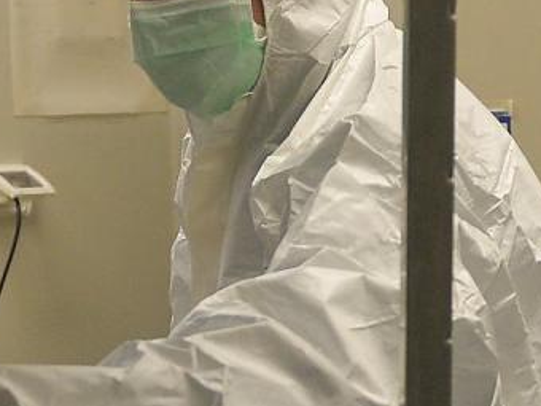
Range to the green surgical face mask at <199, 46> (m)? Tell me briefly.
About 2.20 meters.
